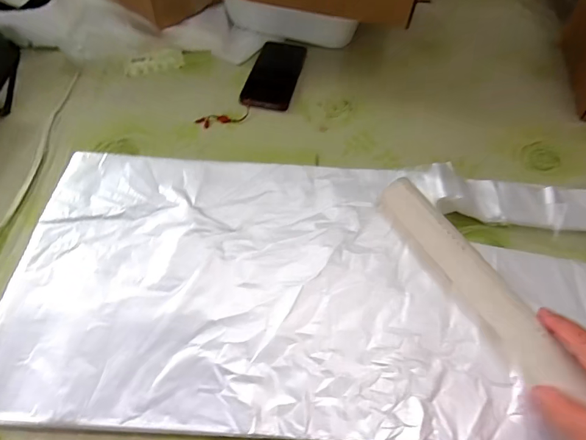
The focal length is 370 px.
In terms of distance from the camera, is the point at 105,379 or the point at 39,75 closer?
the point at 105,379

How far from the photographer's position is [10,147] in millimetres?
500

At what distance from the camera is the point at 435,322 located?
1.243 feet

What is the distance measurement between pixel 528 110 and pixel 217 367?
0.56 meters

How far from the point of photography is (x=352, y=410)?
333 mm

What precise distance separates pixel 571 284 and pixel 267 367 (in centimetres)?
33.5

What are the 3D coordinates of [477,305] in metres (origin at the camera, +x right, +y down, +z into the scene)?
(0.188, 0.087, 0.376)

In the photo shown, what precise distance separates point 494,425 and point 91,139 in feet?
1.91

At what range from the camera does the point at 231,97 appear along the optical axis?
0.57 meters

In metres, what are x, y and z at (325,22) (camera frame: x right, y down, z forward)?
(0.056, -0.339, 0.634)

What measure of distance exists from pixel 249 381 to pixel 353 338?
109 millimetres

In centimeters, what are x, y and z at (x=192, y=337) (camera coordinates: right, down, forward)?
(-10.0, 11.6, 36.5)

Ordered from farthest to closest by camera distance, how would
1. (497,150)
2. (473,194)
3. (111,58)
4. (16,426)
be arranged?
(111,58)
(497,150)
(473,194)
(16,426)

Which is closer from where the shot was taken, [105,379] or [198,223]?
[105,379]

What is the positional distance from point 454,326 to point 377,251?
11.0cm

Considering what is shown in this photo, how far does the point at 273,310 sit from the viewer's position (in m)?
0.38

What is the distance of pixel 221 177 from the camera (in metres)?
0.47

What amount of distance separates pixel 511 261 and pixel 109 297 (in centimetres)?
43.7

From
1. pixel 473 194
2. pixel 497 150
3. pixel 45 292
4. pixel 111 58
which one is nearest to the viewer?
pixel 45 292

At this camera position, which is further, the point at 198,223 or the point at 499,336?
the point at 198,223

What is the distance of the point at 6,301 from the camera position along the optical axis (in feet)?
1.25

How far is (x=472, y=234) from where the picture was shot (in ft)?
1.47

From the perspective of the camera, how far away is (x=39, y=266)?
15.88 inches
